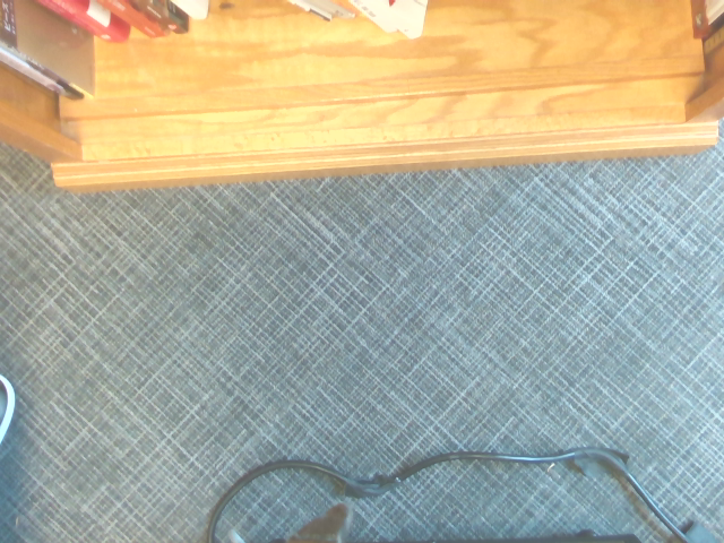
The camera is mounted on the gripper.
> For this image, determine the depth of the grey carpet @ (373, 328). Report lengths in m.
0.961 m
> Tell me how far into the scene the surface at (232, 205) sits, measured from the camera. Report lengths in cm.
97.0 cm
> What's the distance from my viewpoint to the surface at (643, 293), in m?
0.957 m
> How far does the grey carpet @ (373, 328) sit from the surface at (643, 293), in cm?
37.6 cm
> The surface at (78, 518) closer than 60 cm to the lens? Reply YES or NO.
NO
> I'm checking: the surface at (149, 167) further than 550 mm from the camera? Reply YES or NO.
YES
